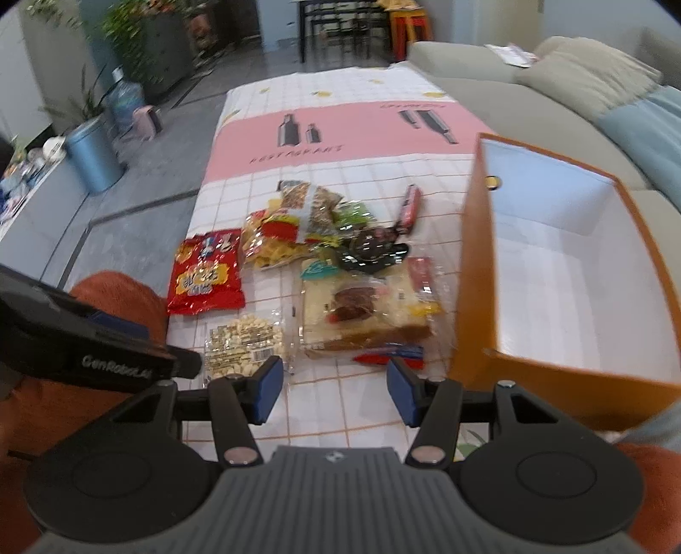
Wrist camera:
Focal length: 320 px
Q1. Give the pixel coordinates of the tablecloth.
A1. (362, 127)

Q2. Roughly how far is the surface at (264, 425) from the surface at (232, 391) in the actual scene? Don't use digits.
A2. Nineteen centimetres.

